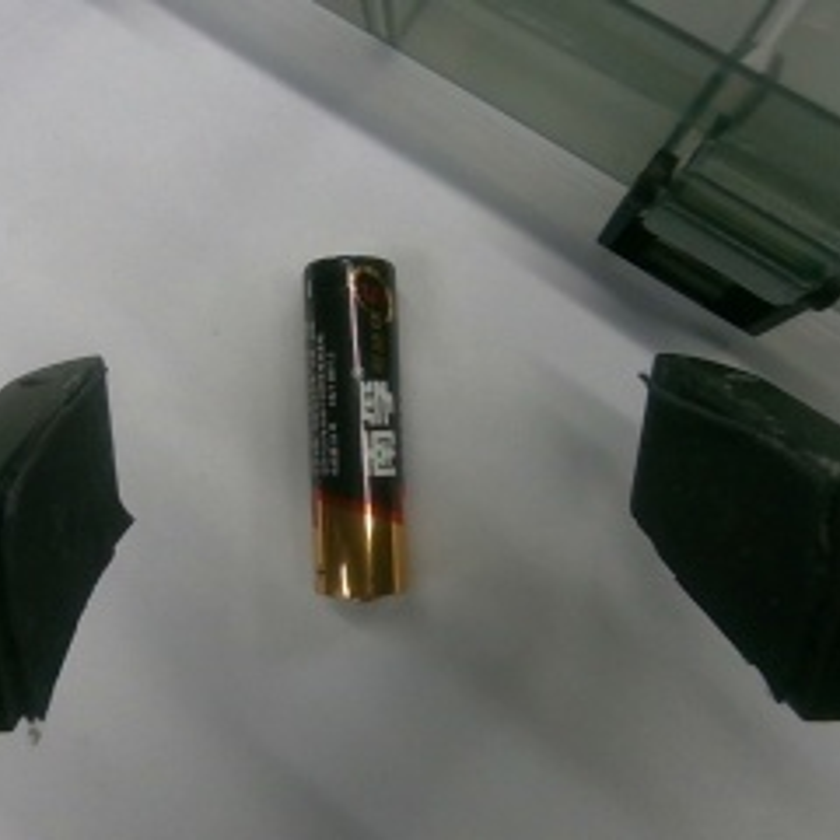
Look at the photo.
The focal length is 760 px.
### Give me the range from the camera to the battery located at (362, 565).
Roughly 10.8 cm from the viewpoint.

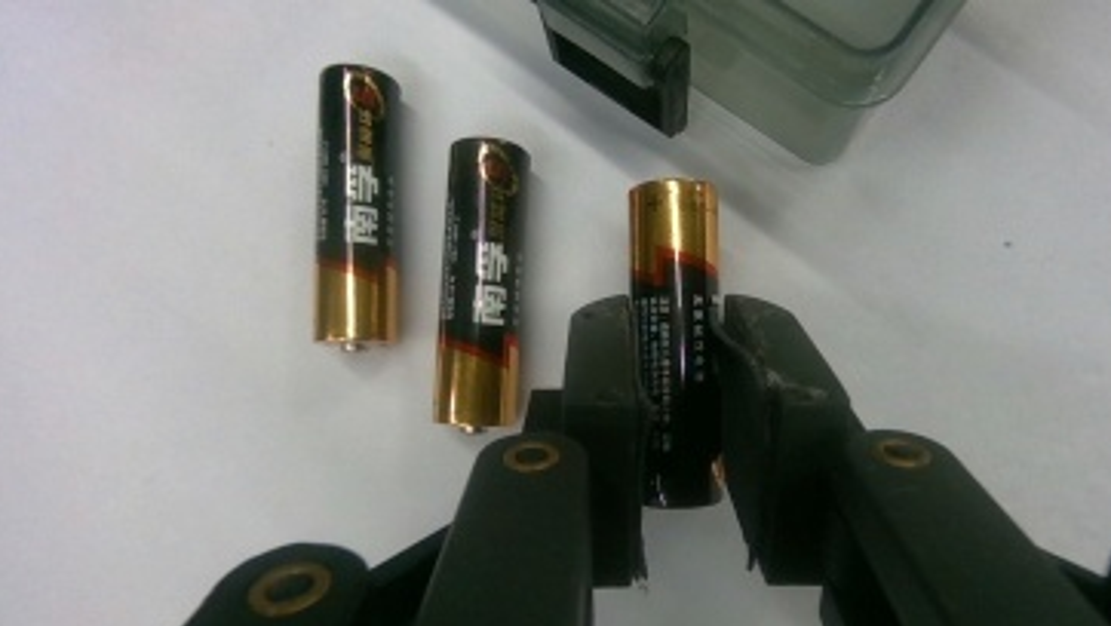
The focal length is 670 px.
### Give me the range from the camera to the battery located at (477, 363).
Roughly 11.2 cm from the viewpoint.

